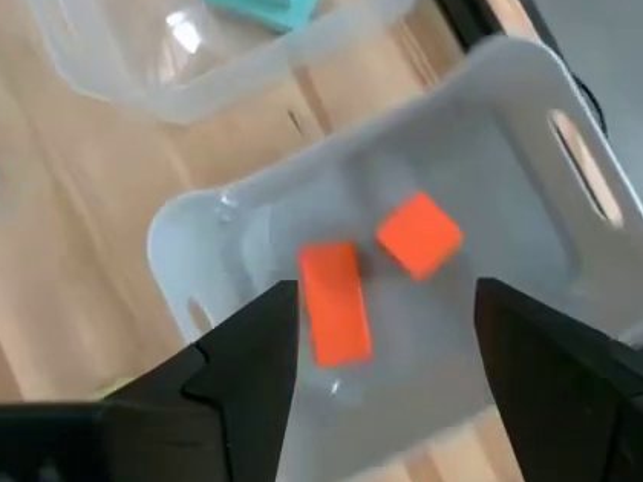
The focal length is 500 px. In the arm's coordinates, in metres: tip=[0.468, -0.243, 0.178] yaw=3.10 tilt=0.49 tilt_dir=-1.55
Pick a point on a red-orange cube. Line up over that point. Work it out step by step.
Red-orange cube: at (420, 234)
Where the gripper would land: (375, 286)
Error right in the picture ≈ 0.019 m
Error up in the picture ≈ 0.025 m
Picture right, in the arm's axes = (cos(yaw), sin(yaw)) = (cos(3.10), sin(3.10)) = (-0.999, 0.042)
Picture up, in the arm's axes = (-sin(yaw), cos(yaw)) = (-0.042, -0.999)
Move = error right × picture right + error up × picture up = 0.019 × (-0.999, 0.042) + 0.025 × (-0.042, -0.999) = (-0.020, -0.024) m
Goal = tip + move = (0.468, -0.243) + (-0.020, -0.024) = (0.448, -0.267) m
Distance to move = √((-0.020)² + (-0.024)²) = 0.031 m
Lined up before the move (within 0.02 m)? 0.031 ≥ 0.02, so no
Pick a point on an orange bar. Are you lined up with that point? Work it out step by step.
Orange bar: at (331, 288)
Where the gripper would land: (375, 286)
Error right in the picture ≈ -0.024 m
Error up in the picture ≈ 0.000 m
Picture right, in the arm's axes = (cos(yaw), sin(yaw)) = (cos(3.10), sin(3.10)) = (-0.999, 0.042)
Picture up, in the arm's axes = (-sin(yaw), cos(yaw)) = (-0.042, -0.999)
Move = error right × picture right + error up × picture up = -0.024 × (-0.999, 0.042) + 0.000 × (-0.042, -0.999) = (0.024, -0.001) m
Goal = tip + move = (0.468, -0.243) + (0.024, -0.001) = (0.492, -0.244) m
Distance to move = √(0.024² + (-0.001)²) = 0.024 m
Lined up (within 0.02 m)? 0.024 ≥ 0.02, so no
